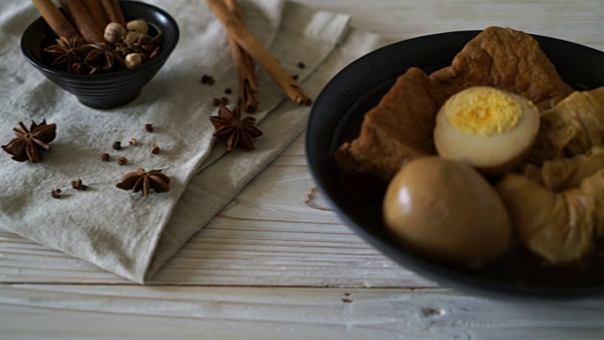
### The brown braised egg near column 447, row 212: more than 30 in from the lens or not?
no

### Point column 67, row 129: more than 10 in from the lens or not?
yes

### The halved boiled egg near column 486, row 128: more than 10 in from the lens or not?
yes

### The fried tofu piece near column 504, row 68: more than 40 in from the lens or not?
no

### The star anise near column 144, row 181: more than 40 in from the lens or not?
no

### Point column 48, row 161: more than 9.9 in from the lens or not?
yes

